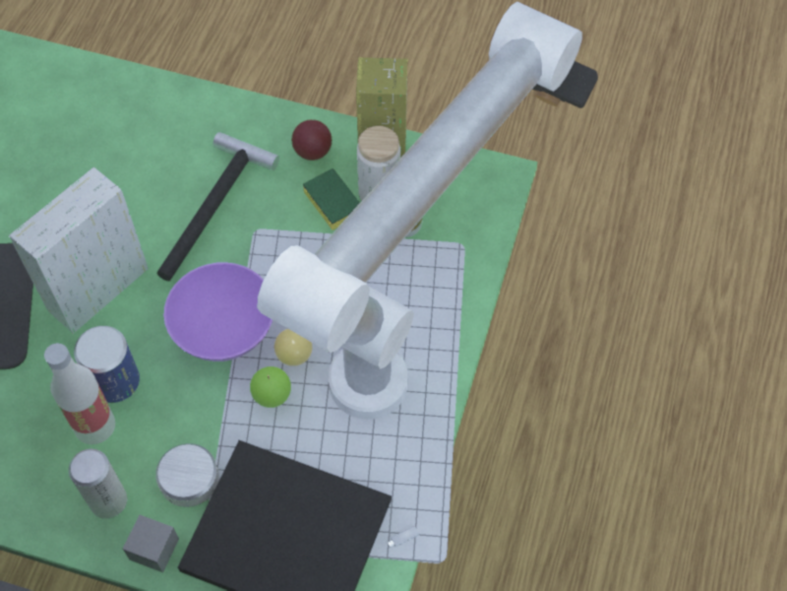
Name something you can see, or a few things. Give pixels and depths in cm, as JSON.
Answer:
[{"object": "ball", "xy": [292, 348], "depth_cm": 173.7}, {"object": "box", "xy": [283, 527], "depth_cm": 163.6}]

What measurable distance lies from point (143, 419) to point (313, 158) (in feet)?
1.661

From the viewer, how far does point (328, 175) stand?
1.927 metres

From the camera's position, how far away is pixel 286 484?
1.666m

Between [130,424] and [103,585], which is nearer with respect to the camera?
[130,424]

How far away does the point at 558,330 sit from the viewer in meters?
2.791

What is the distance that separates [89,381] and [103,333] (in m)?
0.103

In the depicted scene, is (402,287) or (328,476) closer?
(328,476)

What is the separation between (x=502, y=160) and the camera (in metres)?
1.973

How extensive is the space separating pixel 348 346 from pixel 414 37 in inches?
71.83

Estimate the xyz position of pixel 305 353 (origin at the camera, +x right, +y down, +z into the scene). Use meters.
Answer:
(-0.129, 0.084, 1.747)

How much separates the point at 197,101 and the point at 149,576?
818mm

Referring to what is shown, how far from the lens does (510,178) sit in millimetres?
1954

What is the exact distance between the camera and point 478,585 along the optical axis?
8.182 feet

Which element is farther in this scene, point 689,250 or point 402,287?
point 689,250

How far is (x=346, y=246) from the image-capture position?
1368 mm

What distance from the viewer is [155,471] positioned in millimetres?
1666

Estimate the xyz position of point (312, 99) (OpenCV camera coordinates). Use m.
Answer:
(-0.213, -0.512, 3.125)
